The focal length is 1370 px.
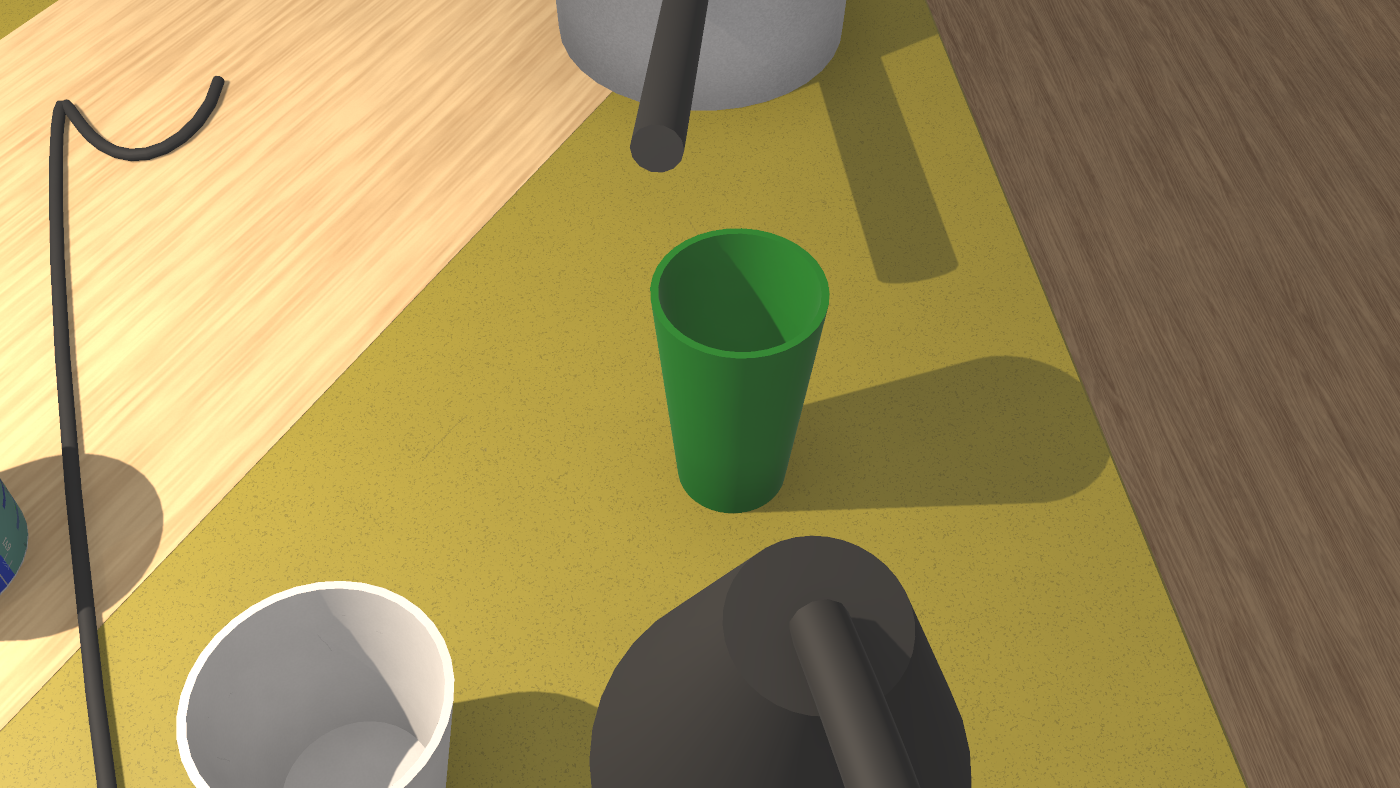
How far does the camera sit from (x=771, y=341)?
0.56m

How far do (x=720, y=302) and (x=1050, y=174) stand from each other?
166.8cm

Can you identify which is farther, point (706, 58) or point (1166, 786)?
point (706, 58)

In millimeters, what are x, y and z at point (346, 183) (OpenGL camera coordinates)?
(-182, 108, -704)

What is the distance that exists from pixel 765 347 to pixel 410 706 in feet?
0.65

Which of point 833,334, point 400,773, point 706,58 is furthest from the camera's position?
point 706,58

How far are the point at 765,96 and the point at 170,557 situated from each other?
0.39 metres

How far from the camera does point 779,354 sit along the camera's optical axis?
48.7 cm

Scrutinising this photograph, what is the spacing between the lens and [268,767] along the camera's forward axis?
484 millimetres

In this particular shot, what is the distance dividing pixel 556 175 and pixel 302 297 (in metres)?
0.14

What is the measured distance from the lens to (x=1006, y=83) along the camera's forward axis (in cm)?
224.2

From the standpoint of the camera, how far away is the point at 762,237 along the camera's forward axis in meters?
0.52

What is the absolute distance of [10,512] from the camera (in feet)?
1.79

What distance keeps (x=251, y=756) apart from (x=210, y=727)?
31mm

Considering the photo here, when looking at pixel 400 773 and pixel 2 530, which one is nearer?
pixel 400 773

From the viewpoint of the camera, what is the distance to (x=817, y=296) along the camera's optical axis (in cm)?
51.2

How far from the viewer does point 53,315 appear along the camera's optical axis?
0.64 metres

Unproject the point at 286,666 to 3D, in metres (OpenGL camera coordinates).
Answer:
(-0.144, -0.095, -0.477)

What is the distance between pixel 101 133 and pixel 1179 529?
1.36 metres

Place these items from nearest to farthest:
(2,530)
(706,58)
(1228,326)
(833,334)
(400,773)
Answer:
(400,773) < (2,530) < (833,334) < (706,58) < (1228,326)

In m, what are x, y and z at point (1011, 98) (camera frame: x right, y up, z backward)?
(0.505, 0.479, -2.217)

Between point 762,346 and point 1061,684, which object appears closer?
point 1061,684

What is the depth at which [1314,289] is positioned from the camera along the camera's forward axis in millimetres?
1950
